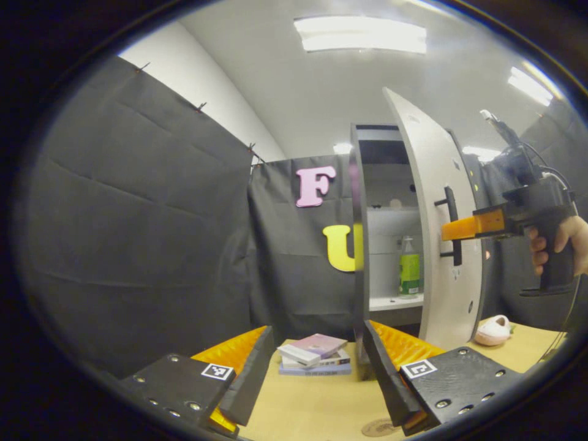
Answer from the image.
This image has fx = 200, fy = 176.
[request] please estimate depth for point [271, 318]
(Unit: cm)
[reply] Looks like 106.7 cm.
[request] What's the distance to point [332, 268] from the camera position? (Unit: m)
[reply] Depth: 1.098 m.
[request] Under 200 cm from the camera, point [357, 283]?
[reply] yes
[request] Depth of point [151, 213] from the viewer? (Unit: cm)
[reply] The depth is 67.5 cm.
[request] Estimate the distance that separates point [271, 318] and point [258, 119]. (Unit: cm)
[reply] roughly 275.0 cm
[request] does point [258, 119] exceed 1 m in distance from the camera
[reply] yes
